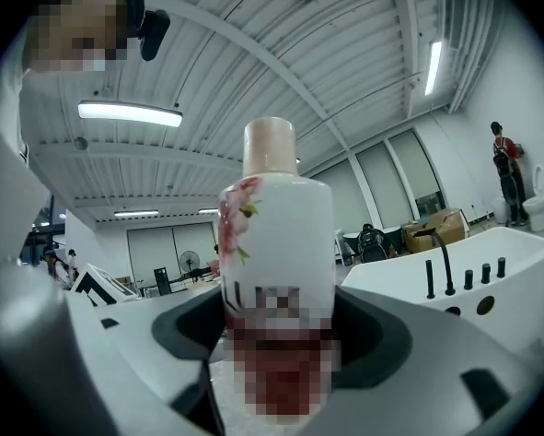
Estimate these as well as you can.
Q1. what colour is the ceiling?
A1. white or light grey

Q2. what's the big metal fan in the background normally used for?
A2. it's used to blow air around and keep people cool.

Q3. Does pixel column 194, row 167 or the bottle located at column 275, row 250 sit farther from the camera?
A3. pixel column 194, row 167

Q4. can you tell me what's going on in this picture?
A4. a gripper is holding up a bottle with a floral design in a big white room, with a tub, a cardboard box and some people in the background.

